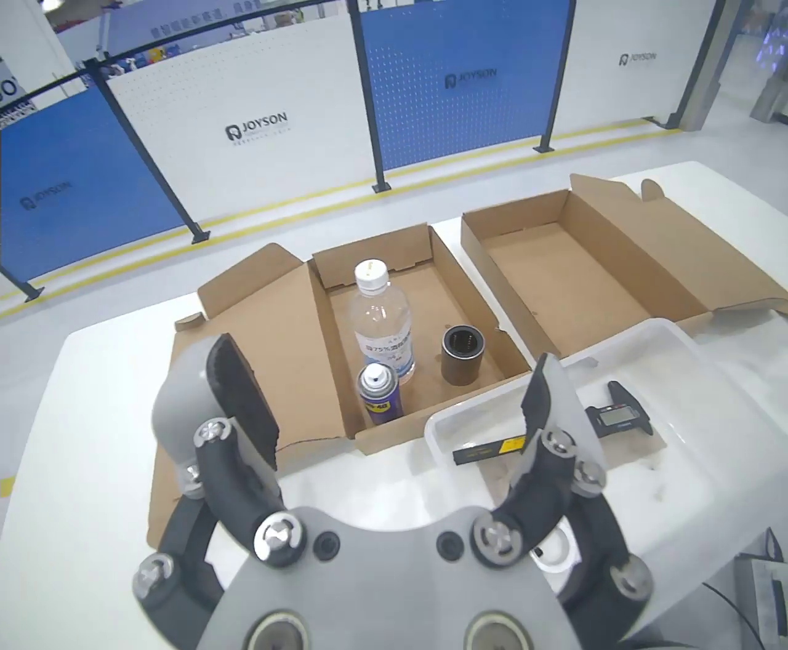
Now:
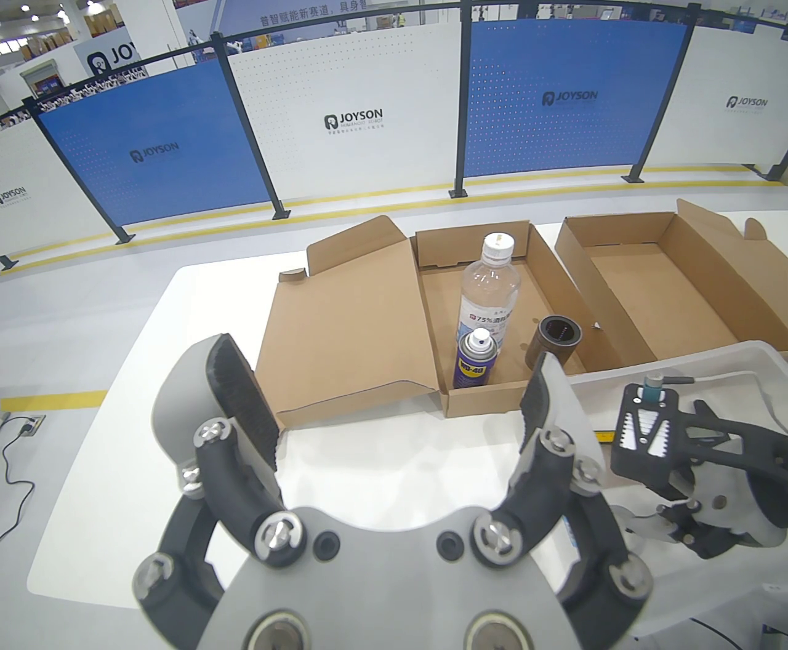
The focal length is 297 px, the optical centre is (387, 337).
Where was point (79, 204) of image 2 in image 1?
out of view
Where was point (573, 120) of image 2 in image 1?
[478, 100]
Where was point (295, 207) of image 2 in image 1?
[215, 226]
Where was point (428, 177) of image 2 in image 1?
[348, 175]
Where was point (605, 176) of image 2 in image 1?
[517, 150]
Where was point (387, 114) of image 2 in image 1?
[292, 116]
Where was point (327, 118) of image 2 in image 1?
[229, 129]
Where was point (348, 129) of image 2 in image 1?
[254, 137]
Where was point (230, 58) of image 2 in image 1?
[113, 81]
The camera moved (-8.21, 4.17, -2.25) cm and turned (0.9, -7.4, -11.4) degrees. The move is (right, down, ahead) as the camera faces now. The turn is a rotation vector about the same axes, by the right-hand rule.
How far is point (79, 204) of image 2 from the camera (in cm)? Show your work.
In image 1: out of view, so can't triangulate
Depth by eye: about 236.6 cm
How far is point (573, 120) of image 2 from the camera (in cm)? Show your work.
In image 1: (478, 100)
Lens distortion: too large to triangulate
Depth by eye: about 204.2 cm
